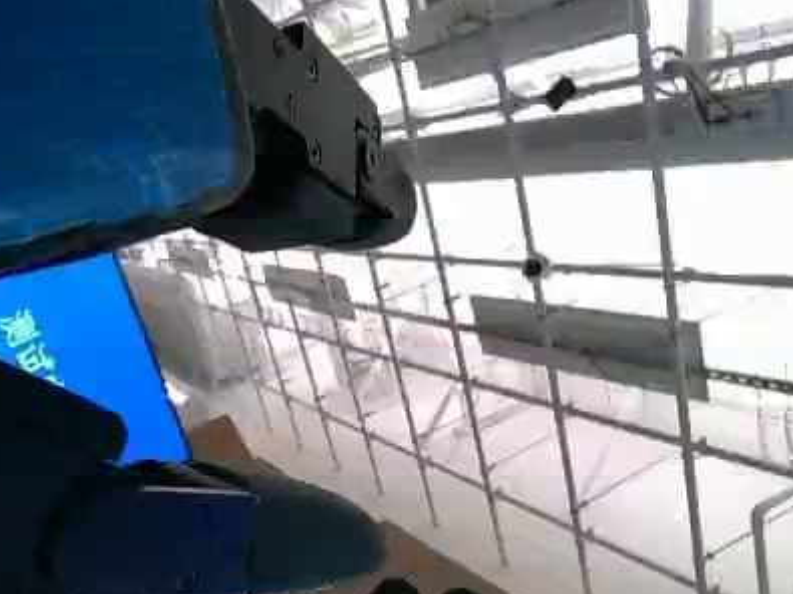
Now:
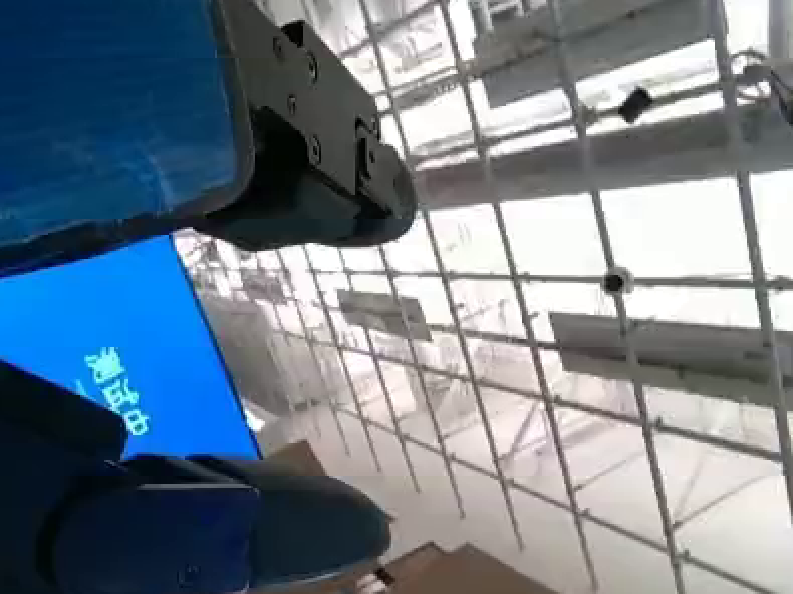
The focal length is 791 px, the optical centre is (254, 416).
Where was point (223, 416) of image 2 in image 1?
[144, 385]
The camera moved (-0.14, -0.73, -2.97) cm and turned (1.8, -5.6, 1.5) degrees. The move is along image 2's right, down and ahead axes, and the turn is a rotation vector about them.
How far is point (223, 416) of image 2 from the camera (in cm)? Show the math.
Match in image 1: (144, 385)
Lens distortion: small
Without the rotation = (144, 385) rotated by (-1.8, 5.6, -1.5) degrees = (222, 412)
Disparity in y = 412 - 416 = -4 px, too small to triangulate
Depth ≈ 129.3 cm
